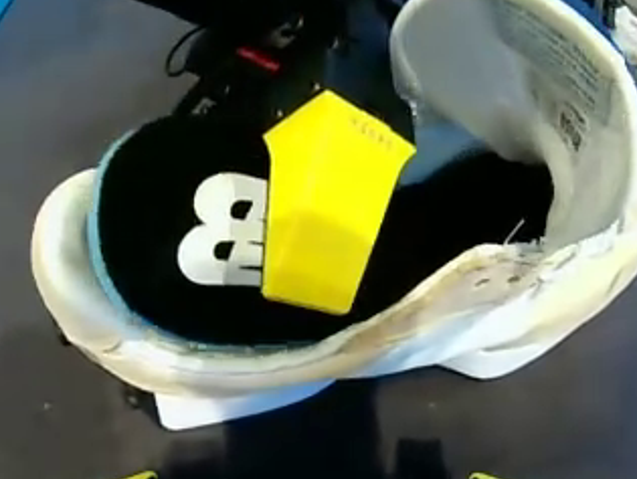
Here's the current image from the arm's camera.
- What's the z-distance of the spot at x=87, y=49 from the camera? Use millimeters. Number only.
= 288
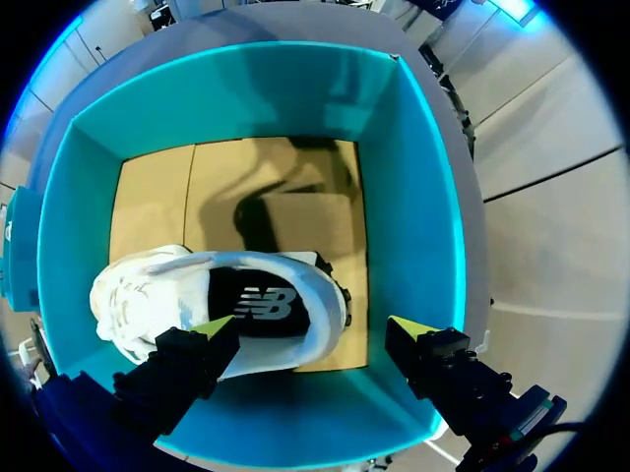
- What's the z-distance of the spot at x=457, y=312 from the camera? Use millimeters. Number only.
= 91
